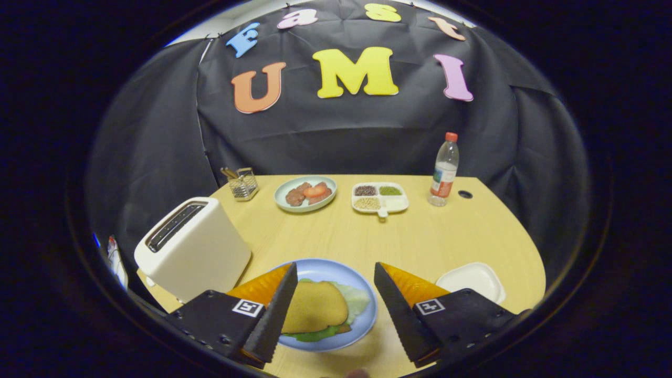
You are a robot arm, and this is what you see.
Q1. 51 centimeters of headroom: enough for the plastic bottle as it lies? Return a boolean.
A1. True

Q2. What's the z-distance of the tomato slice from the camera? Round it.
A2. Around 52 centimeters.

